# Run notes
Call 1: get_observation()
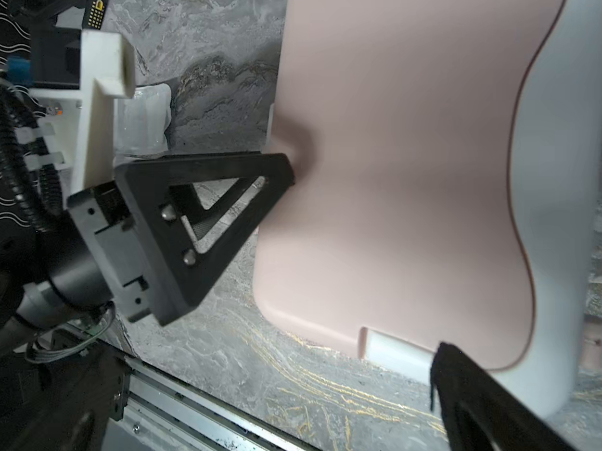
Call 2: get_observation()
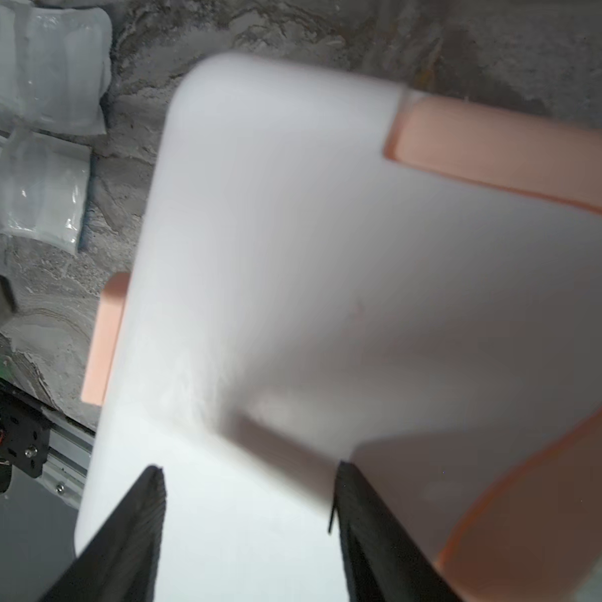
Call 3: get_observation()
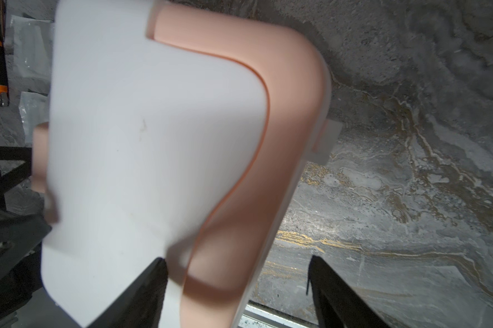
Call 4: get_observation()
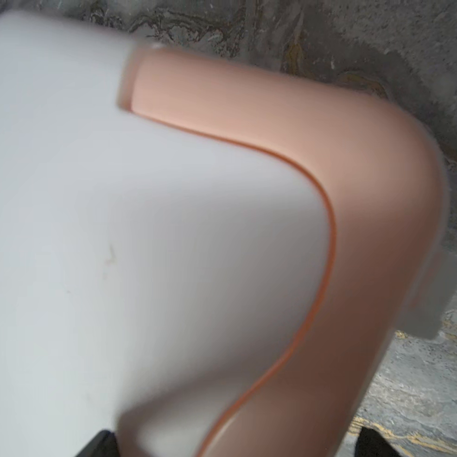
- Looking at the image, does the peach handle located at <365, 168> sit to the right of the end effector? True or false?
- true
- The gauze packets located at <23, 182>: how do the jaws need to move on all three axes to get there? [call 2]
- left: 9.2 inches; up: 1.2 inches; forward: 11.2 inches
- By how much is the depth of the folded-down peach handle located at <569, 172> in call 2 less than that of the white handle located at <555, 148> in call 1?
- 2.7 inches
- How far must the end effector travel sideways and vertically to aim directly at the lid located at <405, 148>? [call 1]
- right: 2.7 inches; up: 0.9 inches
